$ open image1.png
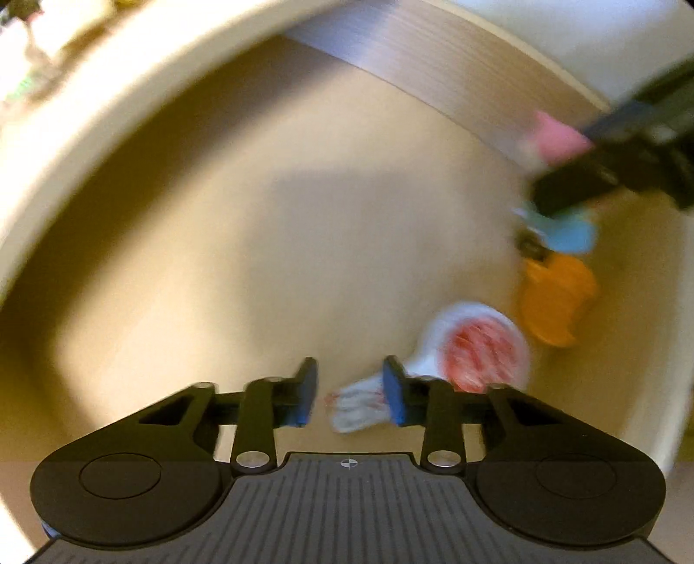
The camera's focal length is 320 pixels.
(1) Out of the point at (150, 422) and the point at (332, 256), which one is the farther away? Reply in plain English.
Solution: My answer is the point at (332, 256).
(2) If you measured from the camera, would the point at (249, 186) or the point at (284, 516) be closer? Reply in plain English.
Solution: The point at (284, 516), it seems.
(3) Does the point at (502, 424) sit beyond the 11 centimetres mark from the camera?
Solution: no
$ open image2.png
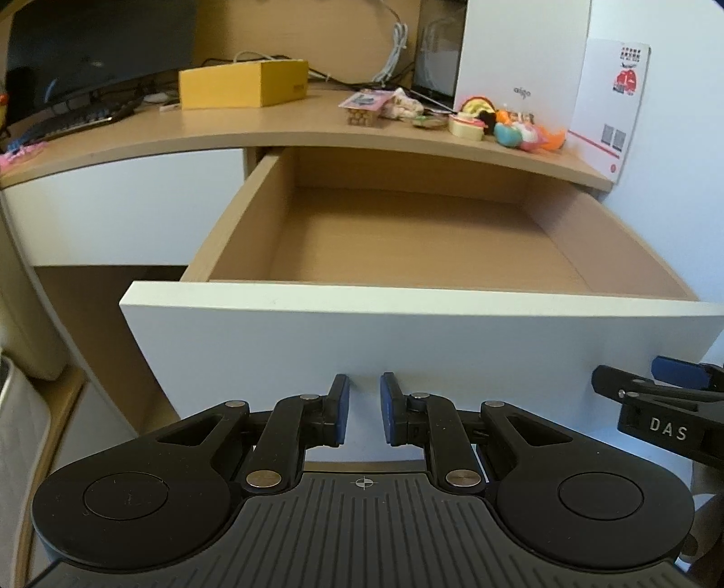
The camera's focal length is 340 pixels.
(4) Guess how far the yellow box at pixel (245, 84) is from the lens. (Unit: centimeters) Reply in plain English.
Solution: Roughly 42.4 centimetres from the viewpoint.
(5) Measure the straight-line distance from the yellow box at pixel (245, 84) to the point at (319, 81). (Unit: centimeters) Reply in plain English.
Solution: That's roughly 36.9 centimetres.
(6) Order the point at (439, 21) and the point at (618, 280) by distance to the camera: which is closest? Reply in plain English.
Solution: The point at (618, 280) is the nearer one.
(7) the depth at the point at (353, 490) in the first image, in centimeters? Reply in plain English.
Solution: Looks like 5.1 centimetres.
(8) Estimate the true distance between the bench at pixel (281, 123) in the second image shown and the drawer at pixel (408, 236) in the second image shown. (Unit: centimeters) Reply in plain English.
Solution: Roughly 20.3 centimetres.
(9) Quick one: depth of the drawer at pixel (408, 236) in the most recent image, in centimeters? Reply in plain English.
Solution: I'd estimate 39.7 centimetres.
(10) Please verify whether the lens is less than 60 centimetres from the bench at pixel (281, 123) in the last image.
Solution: yes
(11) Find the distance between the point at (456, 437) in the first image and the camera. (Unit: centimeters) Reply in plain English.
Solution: The depth is 6.8 centimetres.
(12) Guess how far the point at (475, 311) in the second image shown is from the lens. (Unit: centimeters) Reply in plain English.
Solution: About 12.6 centimetres from the camera.
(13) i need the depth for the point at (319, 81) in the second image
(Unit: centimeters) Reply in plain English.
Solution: 71.7 centimetres.
